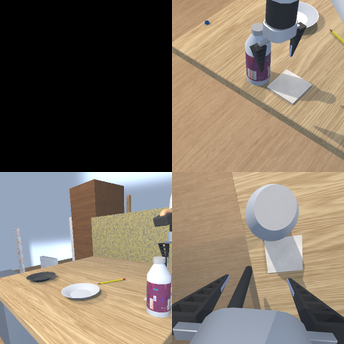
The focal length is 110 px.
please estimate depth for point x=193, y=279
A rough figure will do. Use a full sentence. The range from the camera to point x=193, y=279 is 130 cm.
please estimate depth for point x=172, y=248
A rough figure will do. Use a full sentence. The range from the camera to point x=172, y=248 is 120 cm.
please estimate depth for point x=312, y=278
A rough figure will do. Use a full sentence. The range from the camera to point x=312, y=278 is 26 cm.
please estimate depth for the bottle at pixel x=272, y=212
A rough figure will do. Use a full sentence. The range from the camera to the bottle at pixel x=272, y=212 is 8 cm.
